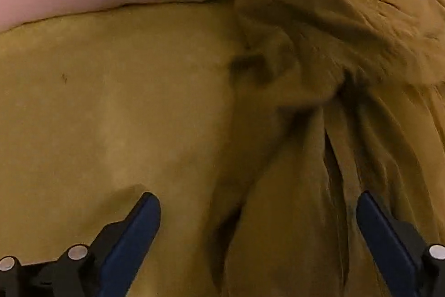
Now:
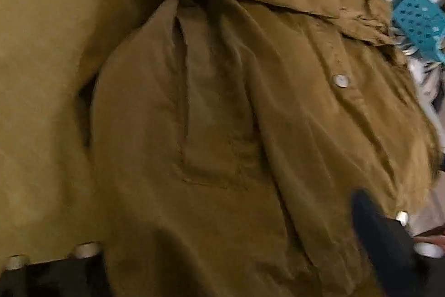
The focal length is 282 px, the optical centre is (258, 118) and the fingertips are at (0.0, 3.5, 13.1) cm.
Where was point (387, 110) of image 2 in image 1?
out of view
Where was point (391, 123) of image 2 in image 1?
out of view
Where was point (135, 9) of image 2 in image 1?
[279, 125]
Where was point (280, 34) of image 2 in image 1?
[409, 117]
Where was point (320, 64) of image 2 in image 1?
[442, 144]
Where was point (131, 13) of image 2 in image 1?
[273, 129]
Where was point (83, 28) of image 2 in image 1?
[214, 135]
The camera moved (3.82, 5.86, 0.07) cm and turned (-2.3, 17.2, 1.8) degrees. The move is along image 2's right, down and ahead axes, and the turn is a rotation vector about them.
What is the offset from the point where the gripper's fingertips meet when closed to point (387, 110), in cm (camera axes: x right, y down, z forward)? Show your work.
Match in image 1: out of view, so can't triangulate
Depth by eye: about 27.2 cm
Right of the camera: about 13.5 cm
Down from the camera: about -0.8 cm
Offset = (right, down, depth) - fingertips = (13.5, -0.8, 27.2) - (0.0, 3.5, 13.1) = (13.5, -4.3, 14.1) cm
Would the fingertips close on that exact spot? no
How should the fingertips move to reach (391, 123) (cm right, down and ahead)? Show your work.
Match in image 1: out of view, so can't triangulate
Depth by eye: about 26.3 cm
Right of the camera: about 13.5 cm
Down from the camera: about 0.5 cm
Offset = (right, down, depth) - fingertips = (13.5, 0.5, 26.3) - (0.0, 3.5, 13.1) = (13.5, -3.0, 13.2) cm
Would the fingertips close on that exact spot? no
